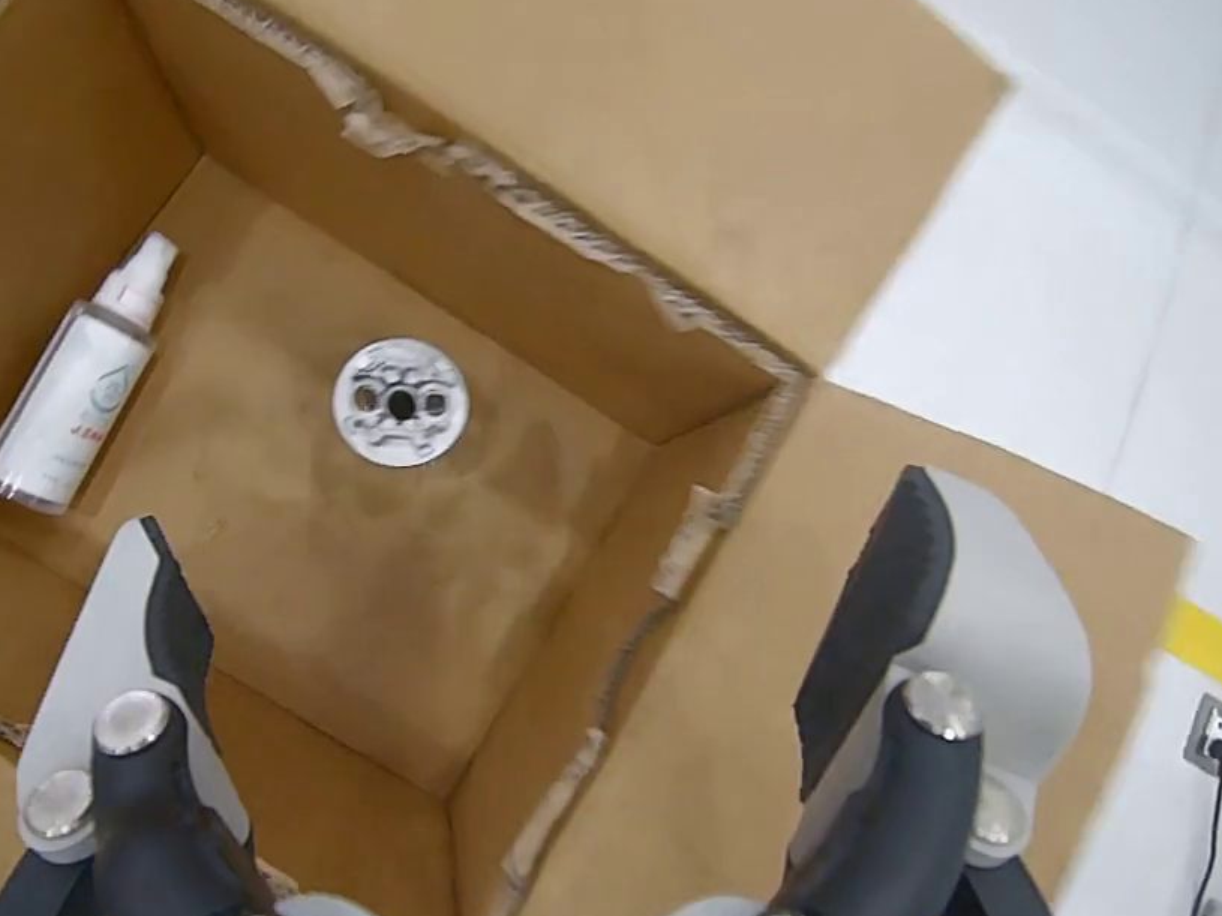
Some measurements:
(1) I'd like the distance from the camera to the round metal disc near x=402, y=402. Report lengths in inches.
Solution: 13.1 inches.
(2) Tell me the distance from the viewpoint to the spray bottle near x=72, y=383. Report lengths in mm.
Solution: 320 millimetres.
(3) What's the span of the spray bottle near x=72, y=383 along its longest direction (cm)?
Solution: 13.7 centimetres.
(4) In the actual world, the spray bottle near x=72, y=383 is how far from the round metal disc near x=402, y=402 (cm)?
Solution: 14.6 centimetres.
